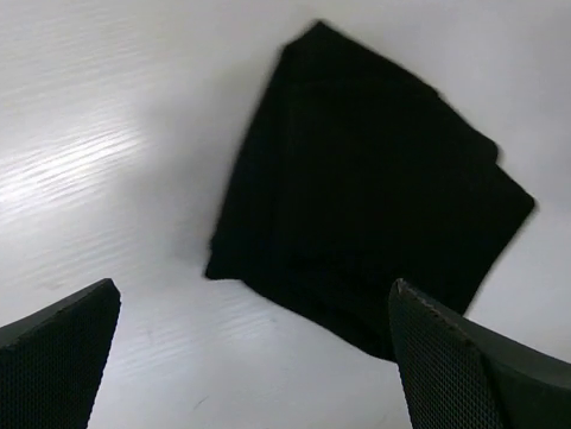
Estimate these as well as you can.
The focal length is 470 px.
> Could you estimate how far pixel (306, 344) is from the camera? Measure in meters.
From where the picture was taken, pixel (306, 344) is about 0.331 meters away.
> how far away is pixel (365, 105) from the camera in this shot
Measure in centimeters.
The range from the camera to pixel (365, 105) is 30.6 centimeters.
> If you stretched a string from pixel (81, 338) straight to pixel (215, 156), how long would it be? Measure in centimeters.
Straight-line distance, pixel (81, 338) to pixel (215, 156): 19.1 centimeters.
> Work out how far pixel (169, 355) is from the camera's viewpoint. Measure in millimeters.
From where the picture was taken, pixel (169, 355) is about 306 millimeters away.
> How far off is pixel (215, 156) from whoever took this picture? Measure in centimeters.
Seen from the camera, pixel (215, 156) lies at a depth of 29.4 centimeters.
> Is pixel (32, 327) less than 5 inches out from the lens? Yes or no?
Yes
